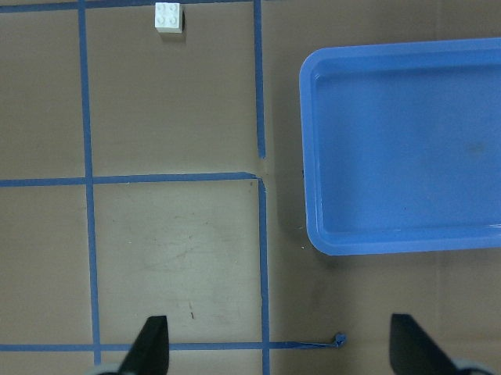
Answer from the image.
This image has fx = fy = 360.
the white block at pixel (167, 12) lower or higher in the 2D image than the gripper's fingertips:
higher
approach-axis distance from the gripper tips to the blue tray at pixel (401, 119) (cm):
34.6
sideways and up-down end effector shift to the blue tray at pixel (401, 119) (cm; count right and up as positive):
(+18.5, +11.4)
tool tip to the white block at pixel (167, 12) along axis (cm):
34.5
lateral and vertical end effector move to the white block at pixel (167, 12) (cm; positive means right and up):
(-12.6, +25.2)
